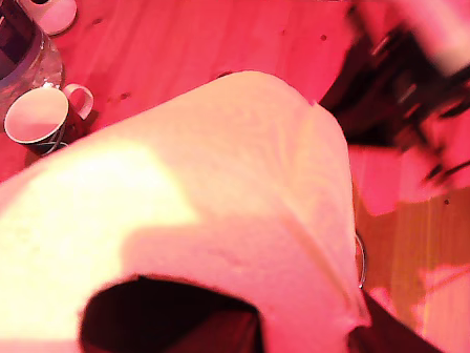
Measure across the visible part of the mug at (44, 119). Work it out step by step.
Actual size ≈ 11.5 cm
Opposite edges: (8, 135), (93, 99)
Apparent size = √((93 − 8)² + (135 − 99)²) = 92 px
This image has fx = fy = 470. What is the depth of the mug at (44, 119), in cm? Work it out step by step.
Distance = focal length × actual size ÷ apparent size = 470 × 11.5 ÷ 92 = 58.8 cm
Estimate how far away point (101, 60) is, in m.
0.723
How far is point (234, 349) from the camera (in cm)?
8.8
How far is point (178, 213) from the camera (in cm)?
9.0
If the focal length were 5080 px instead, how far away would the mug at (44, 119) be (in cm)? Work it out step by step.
Distance = focal length × actual size ÷ apparent size = 5080 × 11.5 ÷ 92 = 635.0 cm
